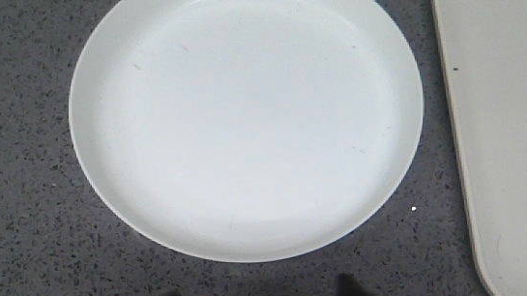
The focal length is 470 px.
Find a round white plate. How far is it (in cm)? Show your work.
Location: (244, 130)
Edges: (71, 131), (420, 131)
Apparent span = 420 - 71 = 349 px
Real span: about 17.9 cm
Depth = focal length * real span / apparent span = 470 * 17.9 / 349 = 24.1 cm
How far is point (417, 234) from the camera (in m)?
0.245
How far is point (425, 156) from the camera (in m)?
0.261
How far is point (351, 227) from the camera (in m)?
0.228
